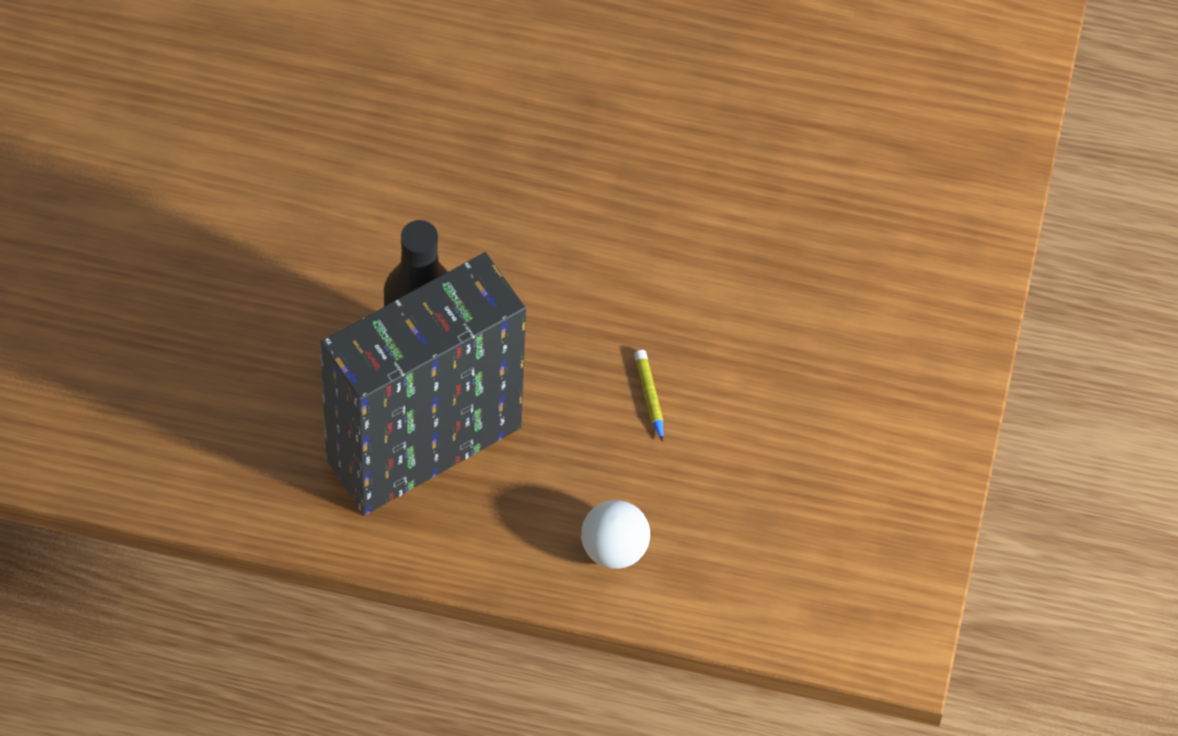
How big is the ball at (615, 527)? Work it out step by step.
Actual size ~ 5.5 cm
Opposite edges: (615, 500), (615, 568)
Size in pixels = 568 - 500 = 68 px
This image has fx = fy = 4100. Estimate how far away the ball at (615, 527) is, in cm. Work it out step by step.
Depth = focal length * actual size / size in pixels = 4100 * 5.5 / 68 = 331.6 cm
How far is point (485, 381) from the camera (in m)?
3.351
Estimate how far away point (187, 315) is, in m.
3.512
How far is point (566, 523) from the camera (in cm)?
343.3
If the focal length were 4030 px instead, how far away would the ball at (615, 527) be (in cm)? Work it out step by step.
Depth = focal length * actual size / size in pixels = 4030 * 5.5 / 68 = 326.0 cm
